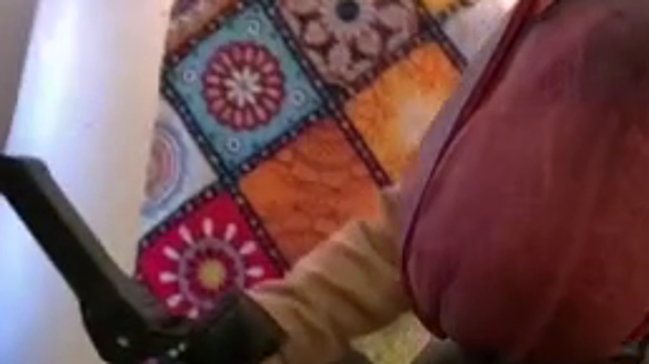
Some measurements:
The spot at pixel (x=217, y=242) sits 6.6 feet from the camera.
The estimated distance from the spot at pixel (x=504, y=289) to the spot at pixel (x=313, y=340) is 2.5 feet.
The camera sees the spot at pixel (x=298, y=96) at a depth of 6.5 feet.
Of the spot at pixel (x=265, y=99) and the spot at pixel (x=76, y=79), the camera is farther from the spot at pixel (x=76, y=79).
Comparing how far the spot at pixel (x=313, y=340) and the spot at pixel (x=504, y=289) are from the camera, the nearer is the spot at pixel (x=504, y=289).
